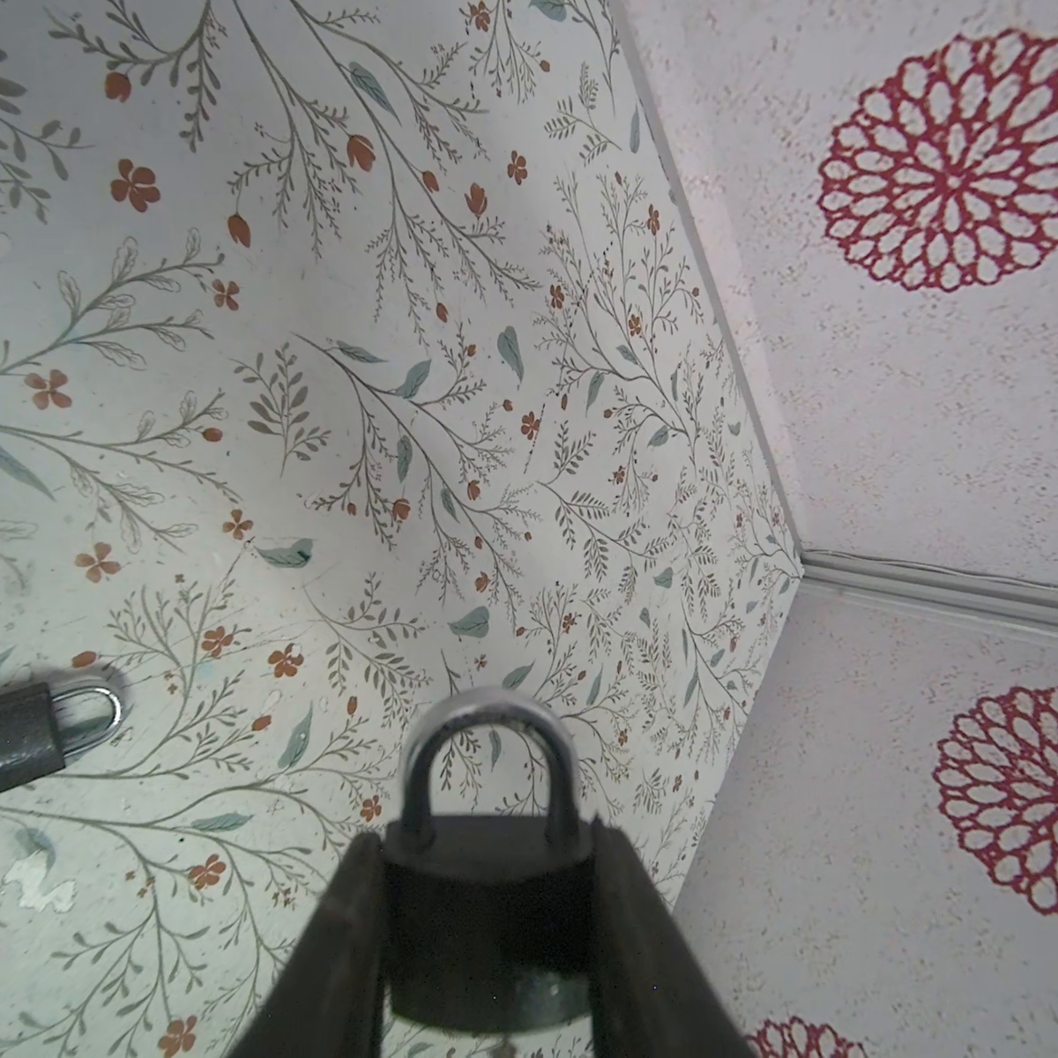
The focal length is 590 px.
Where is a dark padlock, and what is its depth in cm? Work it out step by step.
Location: (487, 879)
Endpoints: (385, 860), (592, 860)
Span in the image = 592 - 385 = 207 px
Physical span ≈ 2.9 cm
Depth = focal length * physical span / span in the image = 590 * 2.9 / 207 = 8.3 cm
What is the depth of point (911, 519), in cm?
66.7
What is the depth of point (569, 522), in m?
0.426
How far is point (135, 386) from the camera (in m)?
0.235
